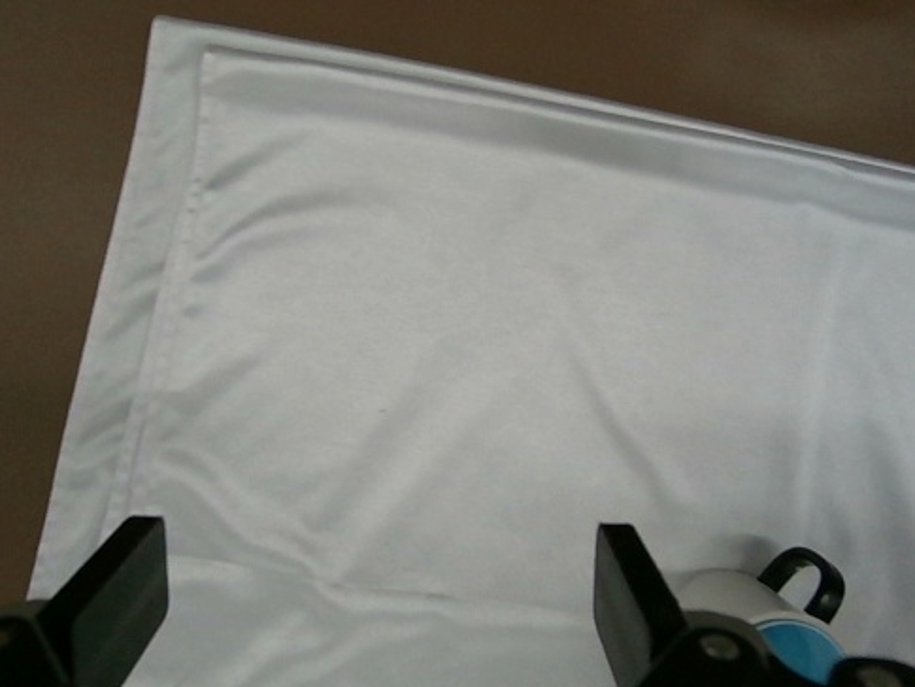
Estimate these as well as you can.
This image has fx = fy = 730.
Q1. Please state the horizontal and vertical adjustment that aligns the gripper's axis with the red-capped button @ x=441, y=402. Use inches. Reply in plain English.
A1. This image doesn't seem to have a red-capped button in it.

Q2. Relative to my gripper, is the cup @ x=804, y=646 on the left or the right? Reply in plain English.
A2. To line up with the cup @ x=804, y=646, the gripper must shift right.

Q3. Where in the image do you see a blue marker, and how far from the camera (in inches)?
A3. I can't spot any blue marker.

